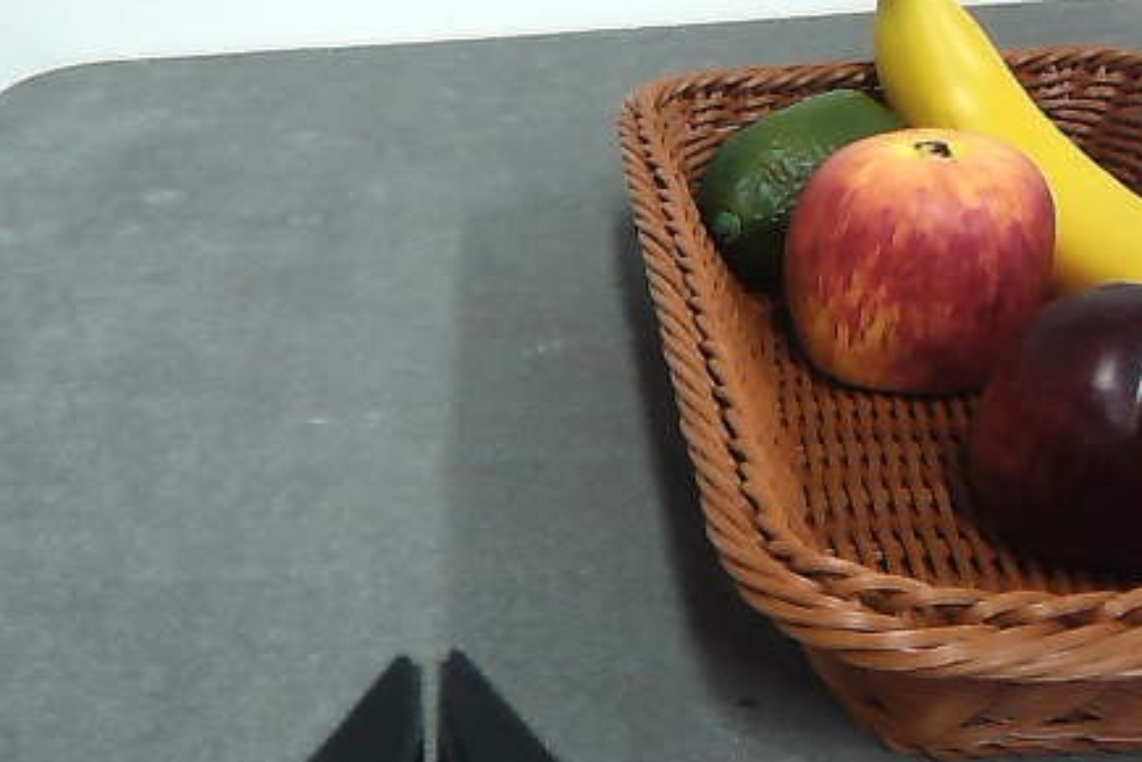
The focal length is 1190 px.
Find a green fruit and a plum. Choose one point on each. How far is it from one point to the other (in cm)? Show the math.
Green fruit: pixel (788, 166), depth ≈ 36.8 cm
Plum: pixel (1122, 426), depth ≈ 24.3 cm
Offset across the image ≈ 8.3 cm
Depth offset = 36.8 - 24.3 = 12.5 cm
Distance = √(offset across the image² + depth offset²) = √(8.3² + 12.5²) = 15.0 cm
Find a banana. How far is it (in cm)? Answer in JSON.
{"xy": [1006, 114], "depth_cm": 36.7}
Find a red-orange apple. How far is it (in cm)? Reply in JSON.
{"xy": [914, 256], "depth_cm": 30.8}
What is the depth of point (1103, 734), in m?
0.236
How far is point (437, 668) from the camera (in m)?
0.281
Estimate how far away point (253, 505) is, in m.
0.338
